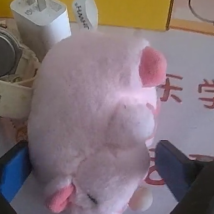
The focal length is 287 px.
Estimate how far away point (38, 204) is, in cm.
16.9
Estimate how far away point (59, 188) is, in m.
0.127
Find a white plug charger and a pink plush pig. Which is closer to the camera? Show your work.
White plug charger: pixel (41, 16), depth ≈ 19.9 cm
Pink plush pig: pixel (98, 121), depth ≈ 13.1 cm
Comparison: 13.1 < 19.9
Closer: pink plush pig
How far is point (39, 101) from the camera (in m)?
0.142
